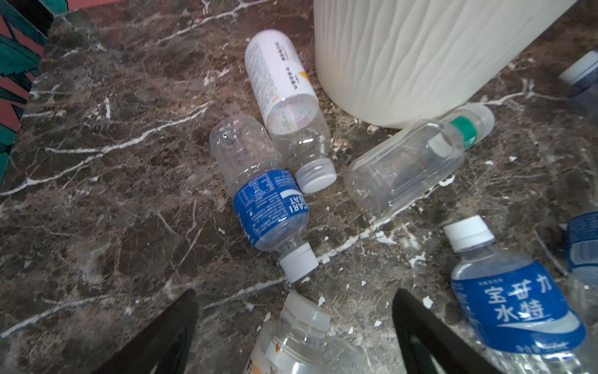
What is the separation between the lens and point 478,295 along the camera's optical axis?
0.16m

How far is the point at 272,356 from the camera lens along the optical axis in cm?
14.8

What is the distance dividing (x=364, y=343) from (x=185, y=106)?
34.4cm

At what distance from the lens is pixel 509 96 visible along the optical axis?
278mm

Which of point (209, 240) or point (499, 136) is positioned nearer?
point (209, 240)

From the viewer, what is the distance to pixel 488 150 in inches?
9.95

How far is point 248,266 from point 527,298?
8.78 inches

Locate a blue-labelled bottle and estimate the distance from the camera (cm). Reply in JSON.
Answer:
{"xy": [270, 207], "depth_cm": 17.7}

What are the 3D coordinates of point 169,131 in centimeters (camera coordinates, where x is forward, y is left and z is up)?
(28.9, 17.0, 6.2)

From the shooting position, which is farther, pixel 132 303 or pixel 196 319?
pixel 132 303

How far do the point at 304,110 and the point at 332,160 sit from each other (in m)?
0.07

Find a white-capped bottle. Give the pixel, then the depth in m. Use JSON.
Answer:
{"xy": [291, 343], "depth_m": 0.154}

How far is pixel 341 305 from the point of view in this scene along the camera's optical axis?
0.20 metres

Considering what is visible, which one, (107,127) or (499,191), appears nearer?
(499,191)

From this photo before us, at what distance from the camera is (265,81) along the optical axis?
0.23m

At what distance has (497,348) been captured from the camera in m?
0.15

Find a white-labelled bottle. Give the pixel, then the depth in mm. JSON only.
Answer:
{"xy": [281, 74], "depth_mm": 223}

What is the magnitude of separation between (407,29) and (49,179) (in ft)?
1.43

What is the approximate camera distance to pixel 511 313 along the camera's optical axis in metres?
0.15

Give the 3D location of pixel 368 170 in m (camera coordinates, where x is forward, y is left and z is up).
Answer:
(0.190, -0.069, 0.009)
